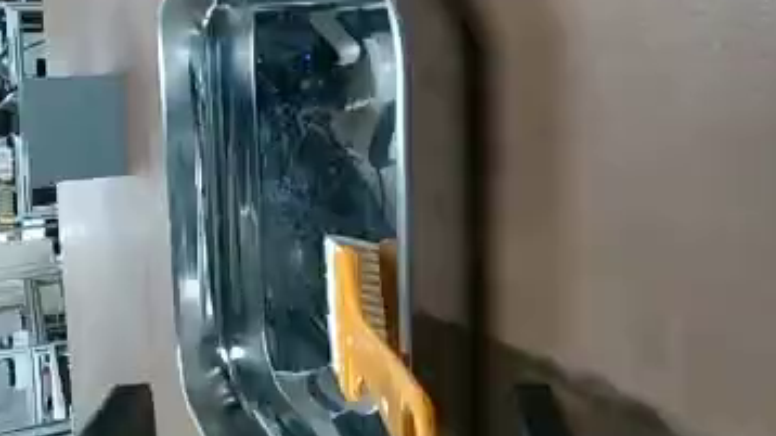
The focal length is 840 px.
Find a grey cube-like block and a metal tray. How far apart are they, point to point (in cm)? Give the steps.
Grey cube-like block: pixel (72, 118), depth ~ 72.0 cm
Metal tray: pixel (308, 63), depth ~ 28.5 cm
Difference across the image ~ 24.2 cm
Depth difference = 72.0 - 28.5 = 43.5 cm
Distance = sqrt(difference across the image**2 + depth difference**2) = sqrt(24.2**2 + 43.5**2) = 49.8 cm
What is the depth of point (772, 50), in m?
0.114
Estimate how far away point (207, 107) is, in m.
0.399
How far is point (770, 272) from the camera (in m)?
0.117
